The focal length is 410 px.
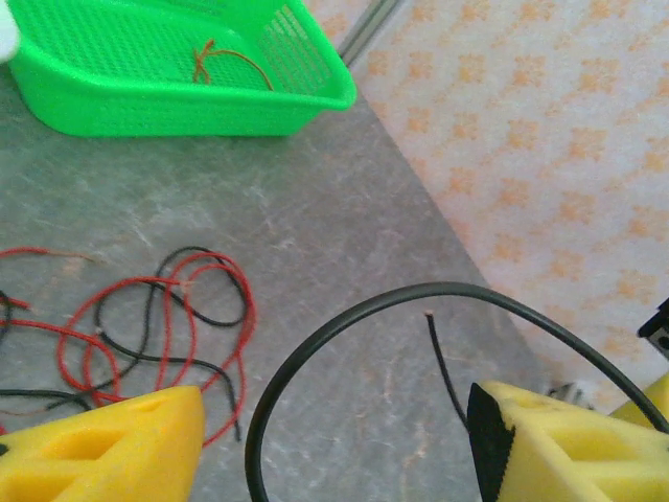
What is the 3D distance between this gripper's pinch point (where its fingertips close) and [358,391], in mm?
328

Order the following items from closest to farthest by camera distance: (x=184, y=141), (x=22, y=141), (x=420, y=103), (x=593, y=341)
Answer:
(x=22, y=141)
(x=184, y=141)
(x=593, y=341)
(x=420, y=103)

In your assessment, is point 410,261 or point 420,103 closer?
point 410,261

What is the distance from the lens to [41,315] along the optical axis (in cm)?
27.6

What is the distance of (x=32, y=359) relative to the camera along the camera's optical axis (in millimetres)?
262

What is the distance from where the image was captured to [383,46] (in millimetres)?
778

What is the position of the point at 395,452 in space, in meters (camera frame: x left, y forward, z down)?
(-0.064, 0.394, 0.193)

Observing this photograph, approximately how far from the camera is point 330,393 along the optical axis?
384 mm

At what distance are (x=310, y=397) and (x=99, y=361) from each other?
0.17 metres

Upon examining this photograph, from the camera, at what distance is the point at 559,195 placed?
25.13 inches

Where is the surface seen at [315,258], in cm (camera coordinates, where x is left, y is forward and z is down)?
(1.6, 46.3, 0.8)

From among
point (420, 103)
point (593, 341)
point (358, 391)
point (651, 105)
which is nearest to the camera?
point (358, 391)

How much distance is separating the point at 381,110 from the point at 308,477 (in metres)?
0.68

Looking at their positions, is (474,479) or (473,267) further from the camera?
(473,267)

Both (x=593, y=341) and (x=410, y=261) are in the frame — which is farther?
(x=593, y=341)

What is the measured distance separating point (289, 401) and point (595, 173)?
1.809 feet

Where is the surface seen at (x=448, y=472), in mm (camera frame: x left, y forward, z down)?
(-123, 421, 227)

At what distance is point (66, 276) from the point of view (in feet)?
0.98

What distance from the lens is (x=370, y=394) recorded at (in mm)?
411

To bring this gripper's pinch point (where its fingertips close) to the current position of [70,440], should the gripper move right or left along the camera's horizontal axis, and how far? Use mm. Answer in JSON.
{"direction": "left", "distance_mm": 47}

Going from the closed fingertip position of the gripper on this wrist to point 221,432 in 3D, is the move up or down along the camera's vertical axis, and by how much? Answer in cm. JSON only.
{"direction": "down", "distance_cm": 10.1}

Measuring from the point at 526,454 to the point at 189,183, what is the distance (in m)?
0.40

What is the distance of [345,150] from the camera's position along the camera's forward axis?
62.1cm

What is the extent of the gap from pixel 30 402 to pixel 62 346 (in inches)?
1.45

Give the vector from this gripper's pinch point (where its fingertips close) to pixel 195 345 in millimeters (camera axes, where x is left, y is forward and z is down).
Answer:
(109, 237, 41)

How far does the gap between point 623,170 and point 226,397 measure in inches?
23.92

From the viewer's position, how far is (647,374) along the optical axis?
2.002 ft
